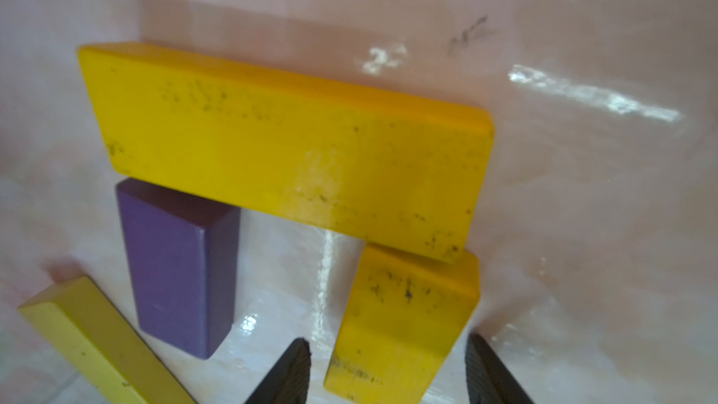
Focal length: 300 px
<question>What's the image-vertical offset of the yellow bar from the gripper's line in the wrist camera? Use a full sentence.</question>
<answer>Aligning the fingers with the yellow bar, as seen in the wrist camera, takes a vertical move of 0.067 meters up.</answer>
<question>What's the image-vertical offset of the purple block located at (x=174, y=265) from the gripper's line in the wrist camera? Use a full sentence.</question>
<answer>Aligning the fingers with the purple block located at (x=174, y=265), as seen in the wrist camera, takes a vertical move of 0.029 meters up.</answer>
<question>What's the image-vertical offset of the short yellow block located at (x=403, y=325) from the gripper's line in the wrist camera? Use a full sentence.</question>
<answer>Aligning the fingers with the short yellow block located at (x=403, y=325), as seen in the wrist camera, takes a vertical move of 0.022 meters up.</answer>
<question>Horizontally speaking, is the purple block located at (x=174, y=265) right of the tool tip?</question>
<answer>no</answer>
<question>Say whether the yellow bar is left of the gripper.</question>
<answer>yes</answer>
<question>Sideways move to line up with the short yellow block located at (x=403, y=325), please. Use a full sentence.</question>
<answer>Lining my fingers up with the short yellow block located at (x=403, y=325) takes a sideways move of 0.005 meters to the right.</answer>
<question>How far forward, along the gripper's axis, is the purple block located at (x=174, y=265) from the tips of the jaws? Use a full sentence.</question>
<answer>Along the gripper's pointing direction, the purple block located at (x=174, y=265) lies ahead of the fingertips by 0.007 meters.</answer>
